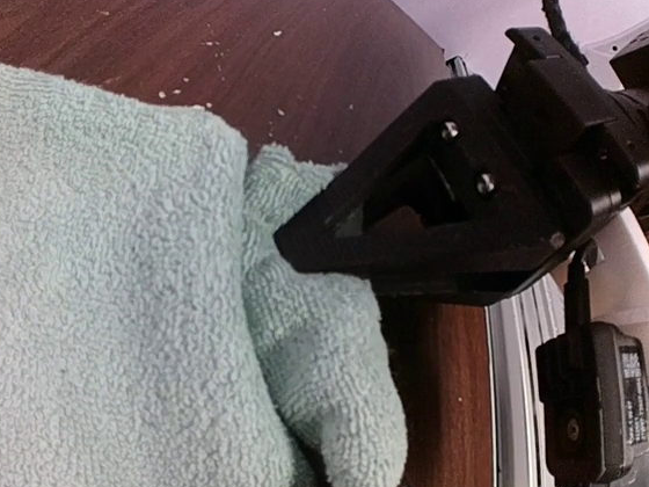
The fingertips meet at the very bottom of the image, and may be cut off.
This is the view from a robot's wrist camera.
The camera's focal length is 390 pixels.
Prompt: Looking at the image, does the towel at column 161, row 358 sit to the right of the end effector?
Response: No.

